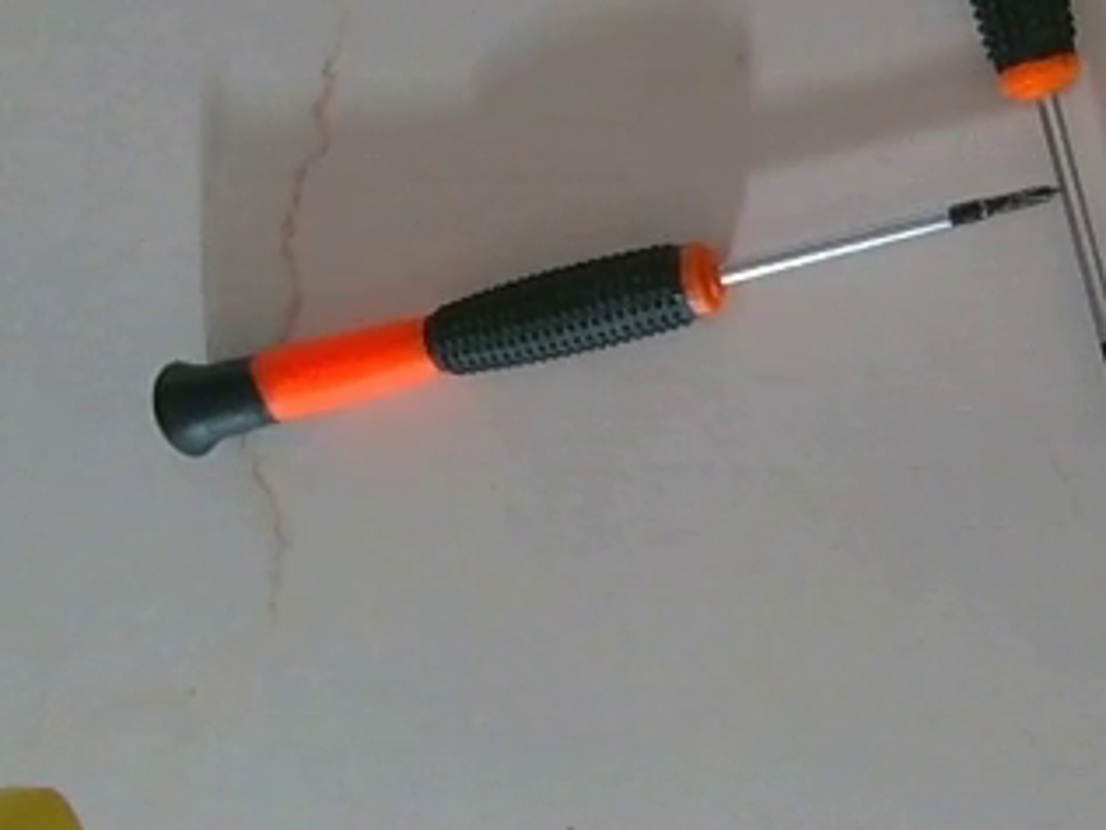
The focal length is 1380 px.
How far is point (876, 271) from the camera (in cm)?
20.2
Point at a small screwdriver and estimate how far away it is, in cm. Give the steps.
Pixel: (635, 295)
Edge pixels: (155, 416), (1055, 193)
Size in the image = √((1055 - 155)² + (416 - 193)²) = 927 px
Physical size ≈ 14.5 cm
Distance from the camera = focal length · physical size / size in the image = 1380 · 14.5 / 927 = 21.6 cm
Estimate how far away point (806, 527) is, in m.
0.207
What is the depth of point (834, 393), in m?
0.205
